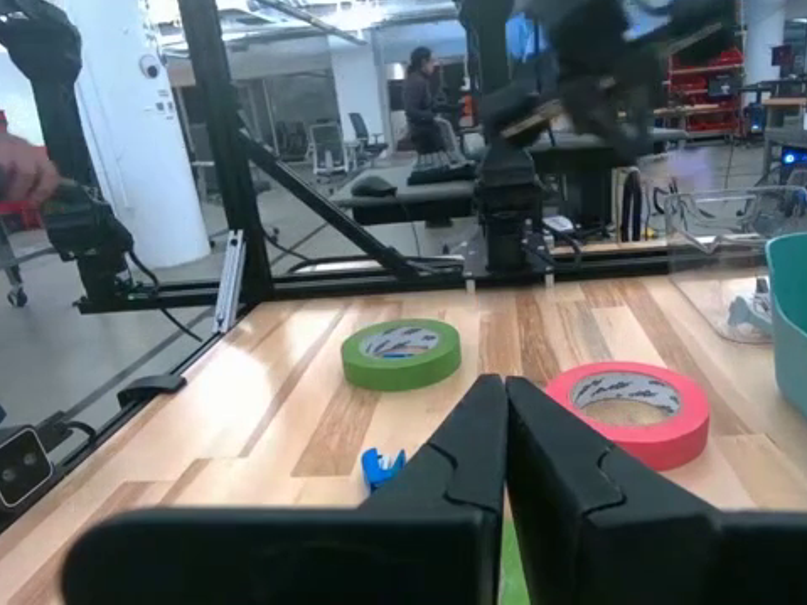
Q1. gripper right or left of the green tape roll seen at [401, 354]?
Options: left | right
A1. right

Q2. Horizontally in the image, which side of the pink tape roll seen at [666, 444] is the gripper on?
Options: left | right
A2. left

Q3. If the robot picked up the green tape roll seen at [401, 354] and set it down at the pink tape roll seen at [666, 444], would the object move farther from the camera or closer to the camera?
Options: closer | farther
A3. closer

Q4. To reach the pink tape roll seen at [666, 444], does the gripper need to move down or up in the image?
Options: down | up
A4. down

